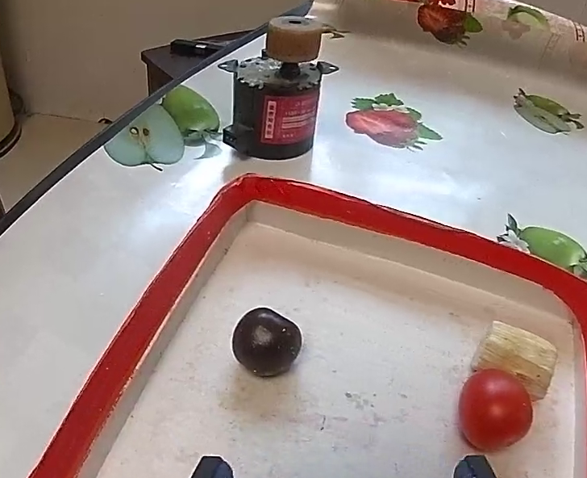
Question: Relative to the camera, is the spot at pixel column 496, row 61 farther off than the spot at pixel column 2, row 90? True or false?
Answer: False

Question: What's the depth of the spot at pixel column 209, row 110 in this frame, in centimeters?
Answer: Approx. 35.0 centimeters

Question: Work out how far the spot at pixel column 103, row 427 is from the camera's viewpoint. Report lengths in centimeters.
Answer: Approx. 17.1 centimeters

